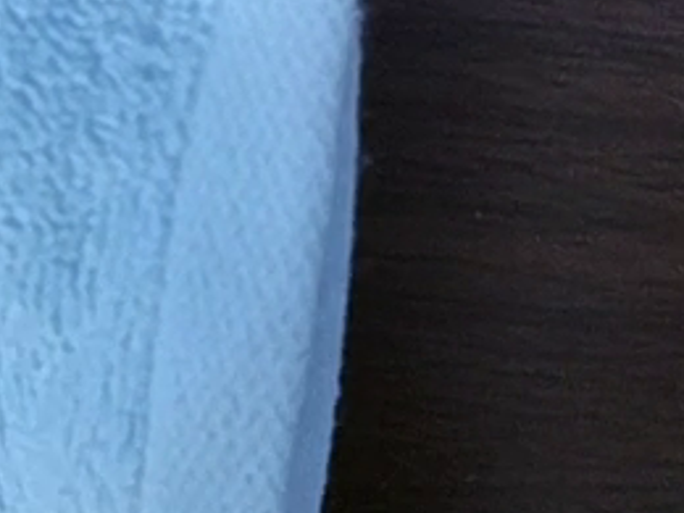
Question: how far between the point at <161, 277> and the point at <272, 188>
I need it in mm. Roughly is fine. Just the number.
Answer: 13

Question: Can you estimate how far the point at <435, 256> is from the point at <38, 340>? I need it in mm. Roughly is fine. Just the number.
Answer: 39

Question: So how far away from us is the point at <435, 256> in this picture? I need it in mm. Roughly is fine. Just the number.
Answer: 89

